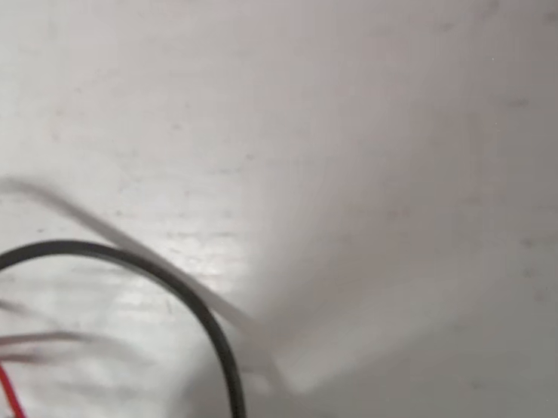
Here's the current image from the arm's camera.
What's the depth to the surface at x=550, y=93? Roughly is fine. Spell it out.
Three inches.
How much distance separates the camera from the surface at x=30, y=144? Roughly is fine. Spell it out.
Three inches.
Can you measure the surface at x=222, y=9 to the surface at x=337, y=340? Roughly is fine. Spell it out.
Two inches.
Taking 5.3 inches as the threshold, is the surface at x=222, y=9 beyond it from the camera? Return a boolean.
False
